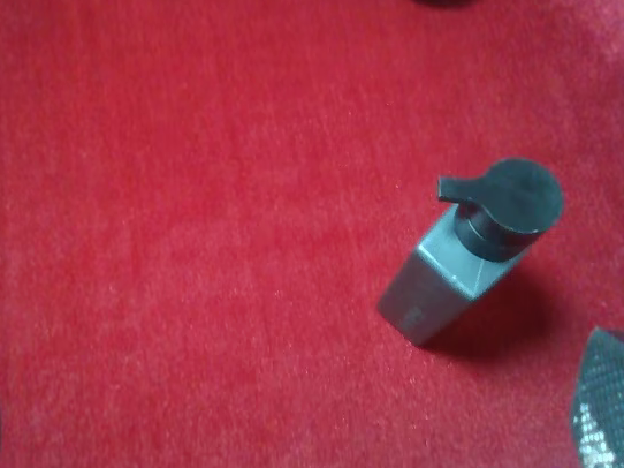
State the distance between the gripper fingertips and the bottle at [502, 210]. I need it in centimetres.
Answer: 16.6 cm
